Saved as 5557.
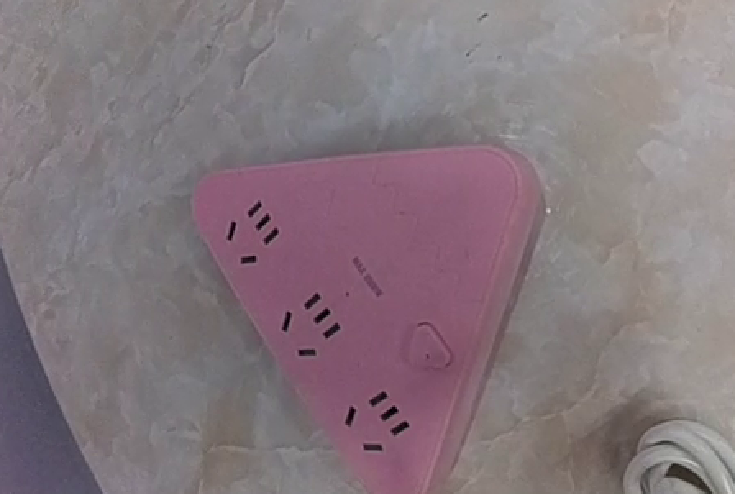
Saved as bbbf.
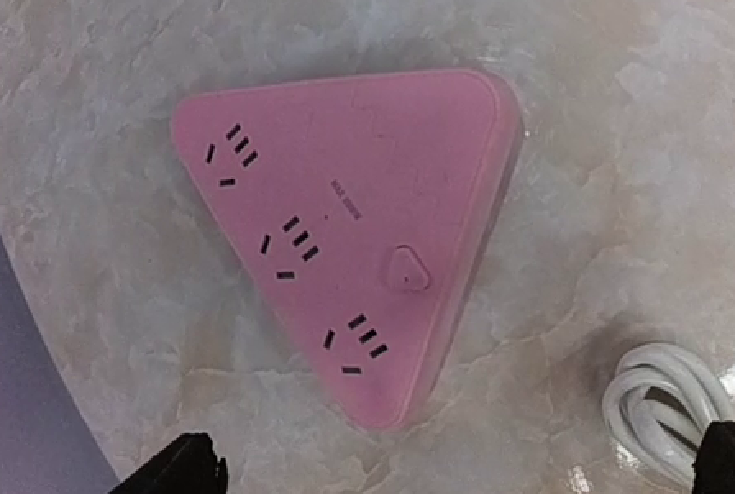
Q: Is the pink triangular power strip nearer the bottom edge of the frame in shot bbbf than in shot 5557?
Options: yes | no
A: no
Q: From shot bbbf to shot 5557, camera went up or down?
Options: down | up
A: up
